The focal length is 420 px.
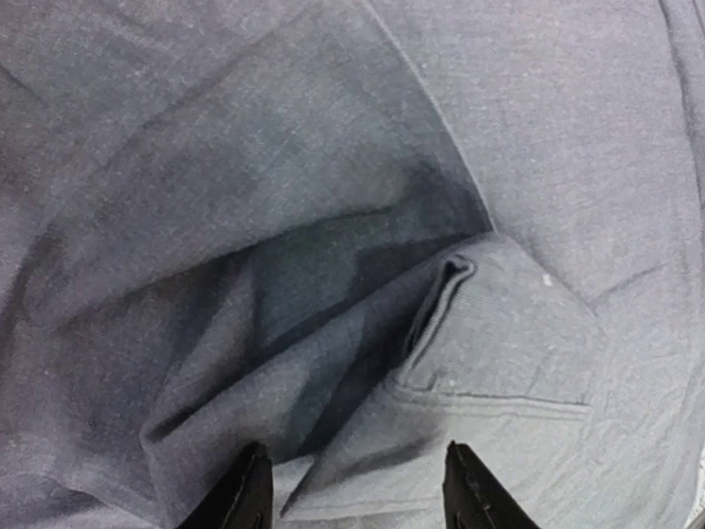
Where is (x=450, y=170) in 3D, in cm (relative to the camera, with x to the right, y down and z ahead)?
(2.9, -2.8, 11.9)

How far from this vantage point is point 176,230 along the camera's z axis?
0.09 m

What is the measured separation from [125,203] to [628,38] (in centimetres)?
21.4

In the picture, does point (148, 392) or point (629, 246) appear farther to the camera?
point (629, 246)

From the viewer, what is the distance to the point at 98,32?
0.199 ft

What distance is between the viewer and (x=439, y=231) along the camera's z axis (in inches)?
4.69

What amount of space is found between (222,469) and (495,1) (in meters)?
0.16

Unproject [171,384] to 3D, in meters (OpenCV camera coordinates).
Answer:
(-0.041, 0.027, 0.085)

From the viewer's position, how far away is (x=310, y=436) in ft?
0.33

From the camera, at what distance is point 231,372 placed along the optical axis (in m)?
0.09

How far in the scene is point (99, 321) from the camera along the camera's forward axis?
95 millimetres

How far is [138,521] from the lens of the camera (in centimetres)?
10.5

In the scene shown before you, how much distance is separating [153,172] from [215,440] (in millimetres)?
62

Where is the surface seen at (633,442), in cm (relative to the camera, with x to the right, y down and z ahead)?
(16.3, 10.5, 19.0)

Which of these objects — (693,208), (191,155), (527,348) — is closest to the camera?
(191,155)

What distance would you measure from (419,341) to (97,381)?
86 mm

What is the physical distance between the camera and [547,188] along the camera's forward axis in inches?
5.30

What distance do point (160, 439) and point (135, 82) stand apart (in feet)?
0.24

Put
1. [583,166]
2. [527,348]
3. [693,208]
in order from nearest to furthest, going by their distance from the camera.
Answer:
1. [527,348]
2. [583,166]
3. [693,208]

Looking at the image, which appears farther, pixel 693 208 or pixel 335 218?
pixel 693 208

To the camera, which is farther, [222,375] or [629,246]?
[629,246]

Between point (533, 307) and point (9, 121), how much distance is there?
0.469 feet

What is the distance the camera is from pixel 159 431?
0.253ft
